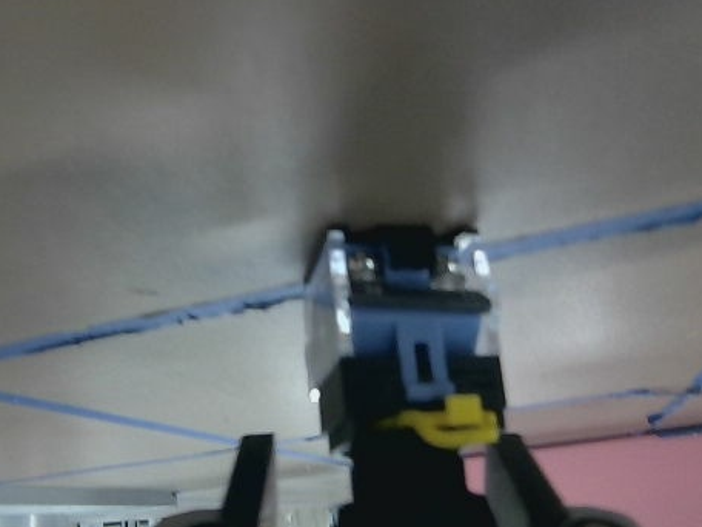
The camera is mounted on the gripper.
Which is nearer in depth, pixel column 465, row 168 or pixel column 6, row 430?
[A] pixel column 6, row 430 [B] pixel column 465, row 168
B
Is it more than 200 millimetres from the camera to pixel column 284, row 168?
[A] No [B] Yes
A
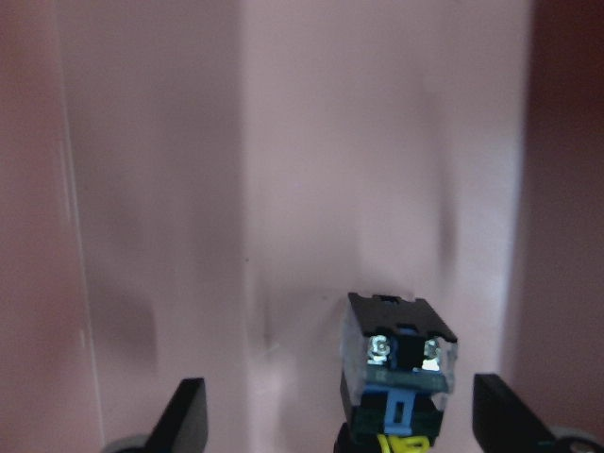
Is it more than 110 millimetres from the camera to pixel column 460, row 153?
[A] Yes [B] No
A
